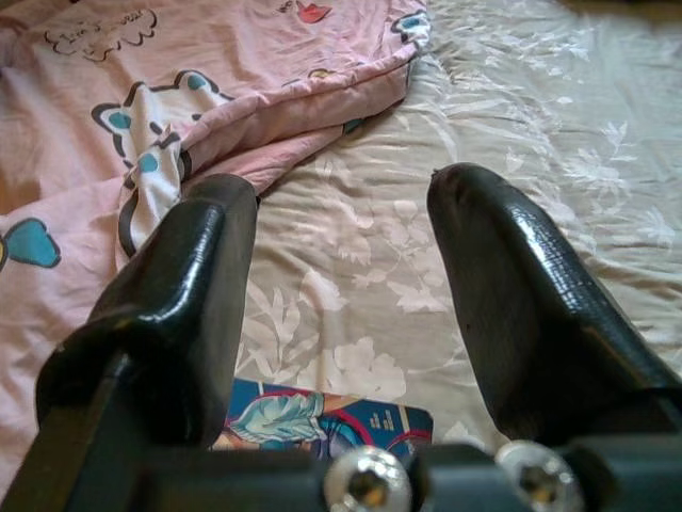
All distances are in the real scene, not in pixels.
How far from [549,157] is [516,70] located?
0.205m

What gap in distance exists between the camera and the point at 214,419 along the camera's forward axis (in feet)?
0.236

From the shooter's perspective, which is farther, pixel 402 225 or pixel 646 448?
pixel 402 225

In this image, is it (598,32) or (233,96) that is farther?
(598,32)

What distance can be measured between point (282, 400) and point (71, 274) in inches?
7.70

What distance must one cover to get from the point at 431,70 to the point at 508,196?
26.46 inches

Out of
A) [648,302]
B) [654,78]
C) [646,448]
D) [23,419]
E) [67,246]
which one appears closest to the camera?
[646,448]

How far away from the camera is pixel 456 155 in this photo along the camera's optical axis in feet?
1.838

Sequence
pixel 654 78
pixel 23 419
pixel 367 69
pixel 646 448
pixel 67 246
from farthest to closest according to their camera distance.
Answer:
pixel 654 78 > pixel 367 69 > pixel 67 246 > pixel 23 419 > pixel 646 448

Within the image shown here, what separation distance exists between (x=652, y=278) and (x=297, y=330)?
1.294ft

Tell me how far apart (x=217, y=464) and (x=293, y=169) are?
480mm

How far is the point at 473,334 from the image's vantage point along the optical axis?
3.16 inches

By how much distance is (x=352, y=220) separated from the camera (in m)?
0.477

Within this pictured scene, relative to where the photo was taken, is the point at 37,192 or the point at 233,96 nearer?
the point at 37,192

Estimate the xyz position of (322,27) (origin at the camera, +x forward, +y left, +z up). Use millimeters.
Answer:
(671, 25, 358)

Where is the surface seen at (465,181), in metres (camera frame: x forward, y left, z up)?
(0.081, -0.024, 0.013)

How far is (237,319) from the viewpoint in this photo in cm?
8.1

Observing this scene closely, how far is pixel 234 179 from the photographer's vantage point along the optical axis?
0.287 ft

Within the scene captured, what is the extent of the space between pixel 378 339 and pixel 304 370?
7.5cm

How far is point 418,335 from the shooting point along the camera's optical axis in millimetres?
401

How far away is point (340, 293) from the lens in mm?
420

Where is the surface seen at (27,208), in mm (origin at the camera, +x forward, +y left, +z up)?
(358, 264, 37)

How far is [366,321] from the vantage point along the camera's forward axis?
405 millimetres
